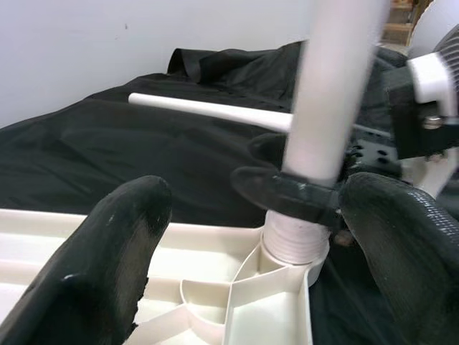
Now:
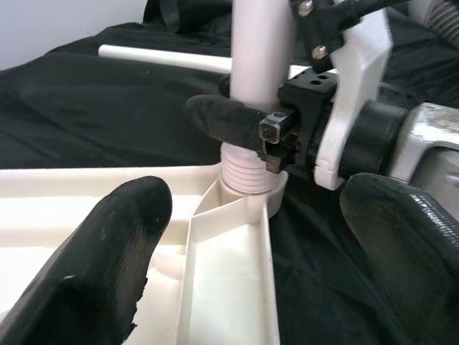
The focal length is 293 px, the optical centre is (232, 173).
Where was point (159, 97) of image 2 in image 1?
[181, 141]
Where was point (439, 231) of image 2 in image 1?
on the gripper
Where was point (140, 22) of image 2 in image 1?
[165, 73]
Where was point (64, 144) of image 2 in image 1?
[96, 179]
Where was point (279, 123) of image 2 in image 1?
moved
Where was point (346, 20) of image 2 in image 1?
moved
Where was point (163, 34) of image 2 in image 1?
[186, 84]
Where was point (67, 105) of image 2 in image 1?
[99, 145]
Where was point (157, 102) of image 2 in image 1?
[179, 145]
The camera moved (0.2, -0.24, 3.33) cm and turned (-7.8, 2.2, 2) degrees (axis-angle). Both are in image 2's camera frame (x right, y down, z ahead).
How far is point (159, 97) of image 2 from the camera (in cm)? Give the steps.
Same point in image 1: (181, 141)
Lens distortion: small
Without the rotation = (181, 141) rotated by (7.8, -2.2, -2) degrees = (166, 101)
Shift in x = 166 - 159 = 7 px, too small to triangulate
Estimated depth ≈ 38.9 cm
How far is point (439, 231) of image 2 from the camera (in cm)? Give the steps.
Same point in image 1: it moves with the camera, so can't triangulate
Estimated depth ≈ 6.3 cm
